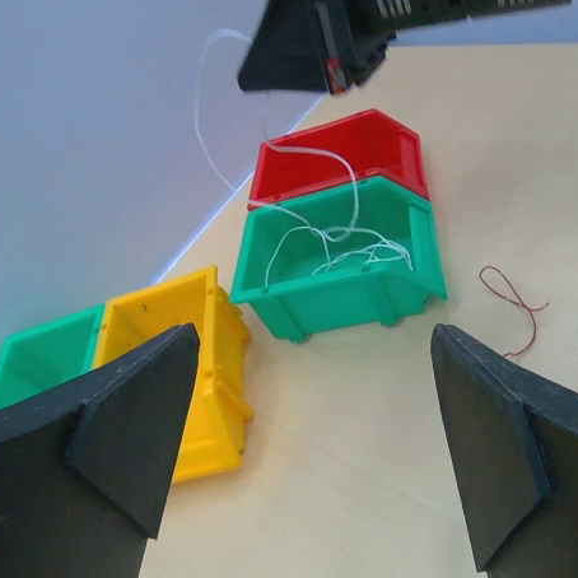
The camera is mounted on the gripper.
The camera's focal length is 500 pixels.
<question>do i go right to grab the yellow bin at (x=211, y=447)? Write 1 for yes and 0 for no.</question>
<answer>0</answer>
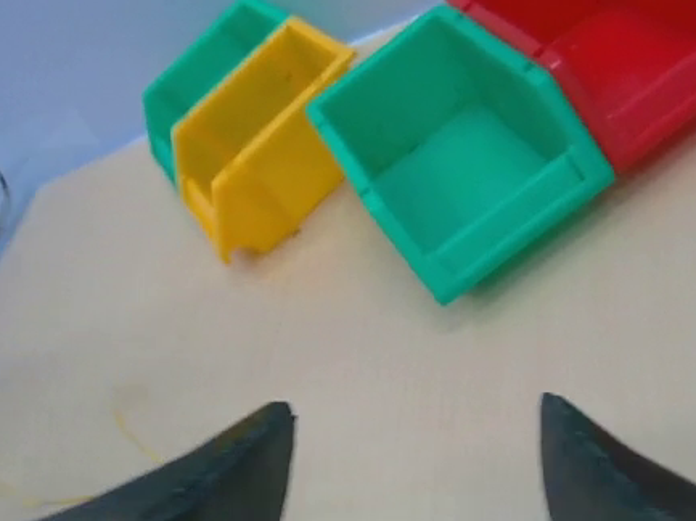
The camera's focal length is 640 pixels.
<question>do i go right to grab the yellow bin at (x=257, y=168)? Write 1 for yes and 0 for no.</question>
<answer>0</answer>
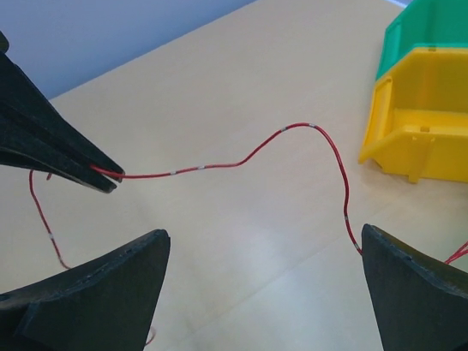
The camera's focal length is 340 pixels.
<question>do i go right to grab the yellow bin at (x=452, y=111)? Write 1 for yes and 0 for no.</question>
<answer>1</answer>
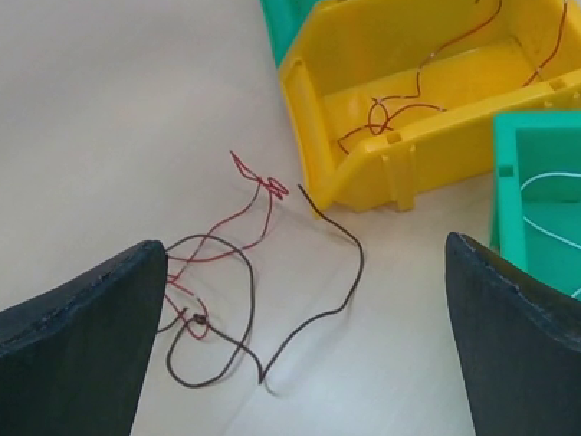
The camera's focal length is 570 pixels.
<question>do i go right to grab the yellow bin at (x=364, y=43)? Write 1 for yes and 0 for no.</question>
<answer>1</answer>
